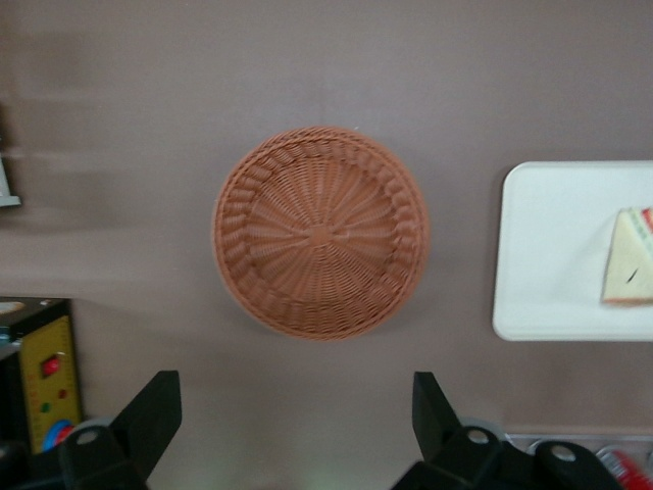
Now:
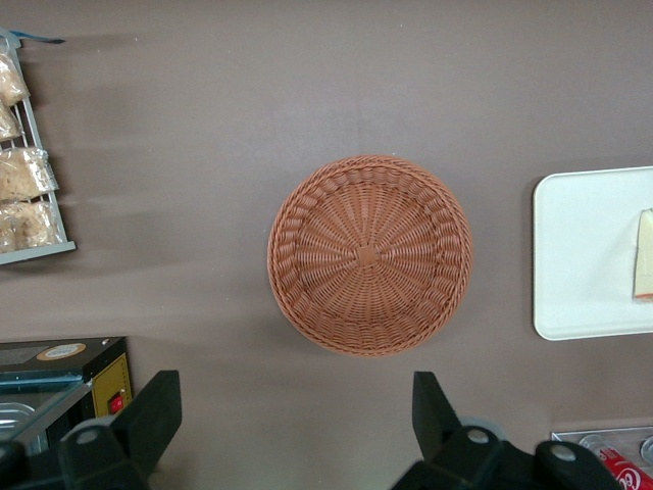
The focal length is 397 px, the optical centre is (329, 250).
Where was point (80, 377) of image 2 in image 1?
[5, 336]
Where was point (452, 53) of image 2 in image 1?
[427, 22]
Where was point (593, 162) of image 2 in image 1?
[571, 154]
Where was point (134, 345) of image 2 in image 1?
[77, 309]
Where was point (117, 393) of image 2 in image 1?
[54, 356]
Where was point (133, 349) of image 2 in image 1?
[76, 313]
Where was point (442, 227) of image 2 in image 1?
[400, 210]
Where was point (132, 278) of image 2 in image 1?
[78, 239]
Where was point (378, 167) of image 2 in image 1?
[333, 141]
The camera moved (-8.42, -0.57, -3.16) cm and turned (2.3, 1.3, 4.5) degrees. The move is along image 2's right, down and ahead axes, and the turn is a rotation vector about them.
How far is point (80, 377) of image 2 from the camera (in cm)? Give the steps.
Same point in image 1: (5, 336)
Lens distortion: small
With the camera's turn undone = (5, 336) rotated by (-2.3, -1.3, -4.5) degrees = (-5, 381)
Parallax in x = -5 - 80 = -85 px
Pixels from centre = -5 - 329 = -334 px
Depth = (focal length * move right - pixels from centre * move ahead) / parallax = (397 * (-8.42) - (-334) * (-3.16)) / (-85) = (-3342.74 - 1055.44) / (-85) = -4398.18 / (-85) = 51.7 cm
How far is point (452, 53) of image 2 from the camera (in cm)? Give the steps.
Same point in image 1: (427, 22)
Lens distortion: small
With the camera's turn undone = (427, 22) rotated by (-2.3, -1.3, -4.5) degrees = (398, 37)
Parallax in x = 398 - 452 = -54 px
Pixels from centre = 398 - 329 = 69 px
Depth = (focal length * move right - pixels from centre * move ahead) / parallax = (397 * (-8.42) - 69 * (-3.16)) / (-54) = (-3342.74 - (-218.04)) / (-54) = -3124.7 / (-54) = 57.9 cm
